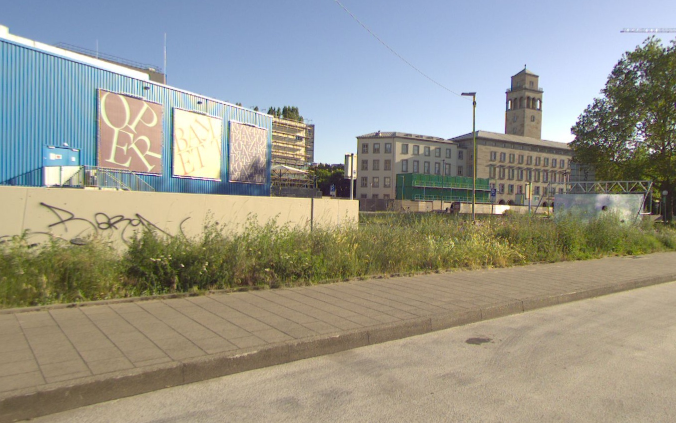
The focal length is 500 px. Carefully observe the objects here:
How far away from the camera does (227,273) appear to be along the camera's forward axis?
278 inches

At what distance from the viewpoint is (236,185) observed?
127 ft

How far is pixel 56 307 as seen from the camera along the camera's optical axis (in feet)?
19.1

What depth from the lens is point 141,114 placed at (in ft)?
102

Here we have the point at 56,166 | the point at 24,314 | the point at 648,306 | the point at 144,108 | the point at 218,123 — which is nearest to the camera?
the point at 24,314

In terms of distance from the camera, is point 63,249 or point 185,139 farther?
point 185,139

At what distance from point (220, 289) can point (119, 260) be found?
55.9 inches

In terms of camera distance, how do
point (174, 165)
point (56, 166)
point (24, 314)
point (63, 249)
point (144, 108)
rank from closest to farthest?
point (24, 314) < point (63, 249) < point (56, 166) < point (144, 108) < point (174, 165)

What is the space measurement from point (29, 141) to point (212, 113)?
1279cm

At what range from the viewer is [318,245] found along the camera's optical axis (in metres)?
9.16

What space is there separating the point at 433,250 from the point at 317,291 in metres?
3.85

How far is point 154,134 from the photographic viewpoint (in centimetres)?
3196

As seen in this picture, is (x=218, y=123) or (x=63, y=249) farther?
(x=218, y=123)

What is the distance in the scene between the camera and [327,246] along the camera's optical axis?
893cm

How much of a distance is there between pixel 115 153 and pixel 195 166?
20.1 feet

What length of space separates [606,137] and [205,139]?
49.6 meters

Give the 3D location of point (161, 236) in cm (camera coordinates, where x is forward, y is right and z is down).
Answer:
(850, -293, 41)

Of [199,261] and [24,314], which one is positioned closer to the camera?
[24,314]

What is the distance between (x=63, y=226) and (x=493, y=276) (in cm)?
724

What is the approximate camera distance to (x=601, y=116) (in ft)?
191

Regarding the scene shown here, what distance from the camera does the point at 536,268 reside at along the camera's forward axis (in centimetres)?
1046

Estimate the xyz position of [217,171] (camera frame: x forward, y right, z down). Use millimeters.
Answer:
(36822, -8670, -2784)

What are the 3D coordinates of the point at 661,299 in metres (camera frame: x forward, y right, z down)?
(8.18, 5.56, 1.45)
